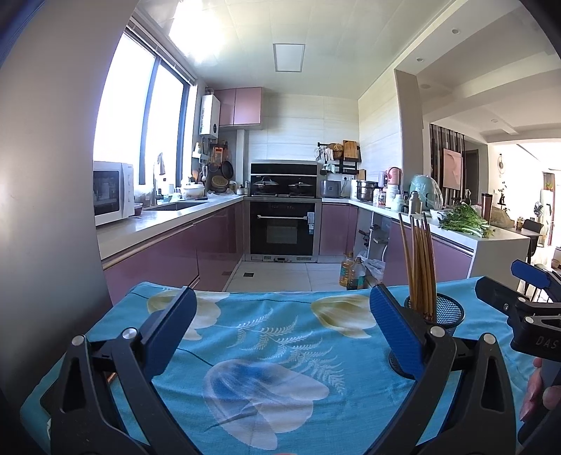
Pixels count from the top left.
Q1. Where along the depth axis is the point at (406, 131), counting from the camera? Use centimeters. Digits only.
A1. 162.3

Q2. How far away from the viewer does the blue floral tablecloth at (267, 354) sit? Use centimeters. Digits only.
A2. 26.4

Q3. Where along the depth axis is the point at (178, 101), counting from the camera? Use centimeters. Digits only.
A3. 193.0

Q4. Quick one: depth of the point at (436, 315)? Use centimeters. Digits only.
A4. 21.9

